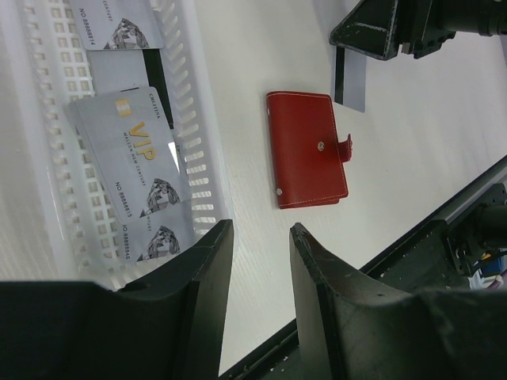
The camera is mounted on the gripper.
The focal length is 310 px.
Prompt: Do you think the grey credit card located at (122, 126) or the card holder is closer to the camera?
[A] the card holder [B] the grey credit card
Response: B

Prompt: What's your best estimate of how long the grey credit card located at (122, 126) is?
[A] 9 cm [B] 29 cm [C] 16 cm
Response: A

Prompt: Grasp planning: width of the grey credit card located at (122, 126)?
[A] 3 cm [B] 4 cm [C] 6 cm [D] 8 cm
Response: C

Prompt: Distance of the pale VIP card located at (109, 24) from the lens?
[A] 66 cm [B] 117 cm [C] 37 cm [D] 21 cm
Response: D

